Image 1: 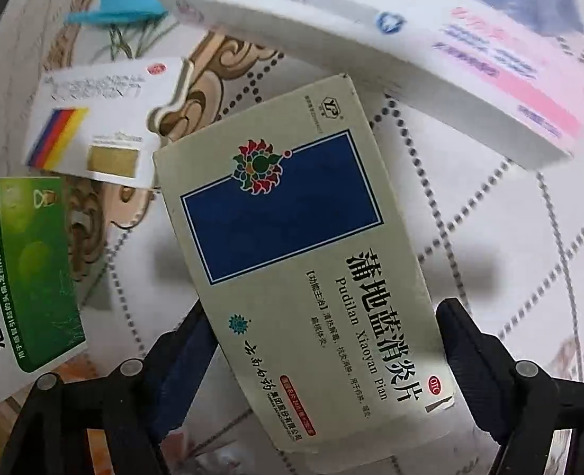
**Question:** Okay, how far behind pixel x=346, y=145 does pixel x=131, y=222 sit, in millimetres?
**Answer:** 41

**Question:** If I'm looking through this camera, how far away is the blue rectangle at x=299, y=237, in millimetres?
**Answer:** 93

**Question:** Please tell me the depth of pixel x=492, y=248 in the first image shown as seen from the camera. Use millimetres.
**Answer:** 104

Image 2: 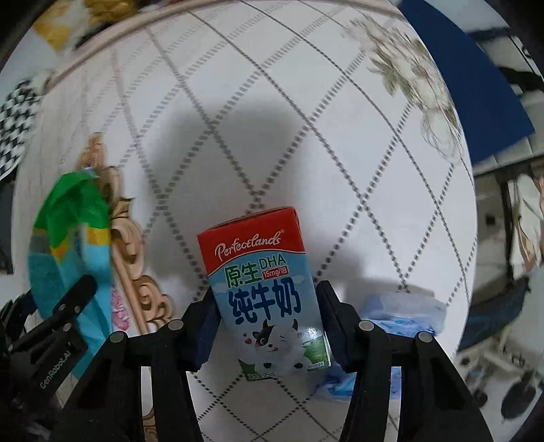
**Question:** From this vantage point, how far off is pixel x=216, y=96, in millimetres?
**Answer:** 136

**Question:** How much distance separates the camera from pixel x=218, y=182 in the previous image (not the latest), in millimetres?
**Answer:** 94

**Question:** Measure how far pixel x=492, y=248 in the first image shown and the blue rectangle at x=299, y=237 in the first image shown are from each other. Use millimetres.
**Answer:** 72

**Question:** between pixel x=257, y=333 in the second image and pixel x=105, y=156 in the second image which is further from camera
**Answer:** pixel x=105, y=156 in the second image

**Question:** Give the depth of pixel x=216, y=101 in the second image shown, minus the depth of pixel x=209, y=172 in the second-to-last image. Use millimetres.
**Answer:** 42

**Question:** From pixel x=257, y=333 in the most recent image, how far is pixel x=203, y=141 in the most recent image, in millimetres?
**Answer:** 128

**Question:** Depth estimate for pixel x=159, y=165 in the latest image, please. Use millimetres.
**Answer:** 133

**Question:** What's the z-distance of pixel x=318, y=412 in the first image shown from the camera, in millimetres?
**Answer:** 98

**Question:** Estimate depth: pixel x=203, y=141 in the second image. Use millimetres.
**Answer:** 135

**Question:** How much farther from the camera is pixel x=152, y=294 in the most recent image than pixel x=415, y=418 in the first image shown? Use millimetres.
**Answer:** 39

